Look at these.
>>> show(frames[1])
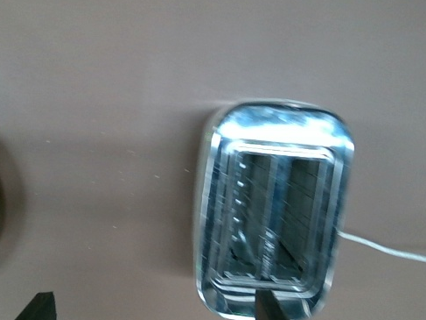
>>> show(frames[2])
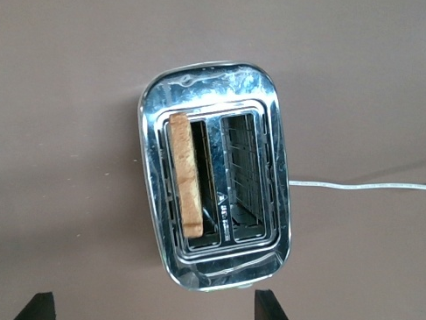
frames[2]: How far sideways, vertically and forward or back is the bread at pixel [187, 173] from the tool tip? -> right: 0.8 inches, then up: 1.5 inches, then forward: 7.4 inches
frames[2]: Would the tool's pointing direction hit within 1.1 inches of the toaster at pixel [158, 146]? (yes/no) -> no
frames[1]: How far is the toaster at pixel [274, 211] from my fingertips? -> 9.3 inches
